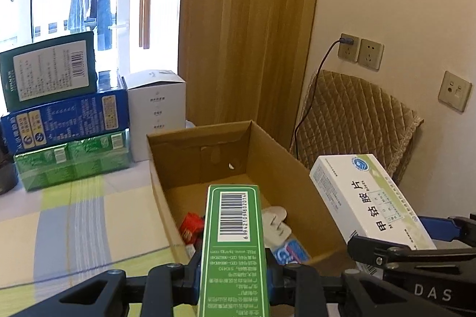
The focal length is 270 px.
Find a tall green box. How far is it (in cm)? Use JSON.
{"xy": [233, 246], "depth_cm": 12.2}
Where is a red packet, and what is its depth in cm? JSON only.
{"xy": [191, 229], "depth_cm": 40.4}
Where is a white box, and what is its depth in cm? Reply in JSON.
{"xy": [156, 109], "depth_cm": 55.0}
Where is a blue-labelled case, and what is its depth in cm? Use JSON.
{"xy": [291, 250], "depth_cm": 37.0}
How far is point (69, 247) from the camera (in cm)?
38.9
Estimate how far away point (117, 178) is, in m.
0.548
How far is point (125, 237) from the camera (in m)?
0.425
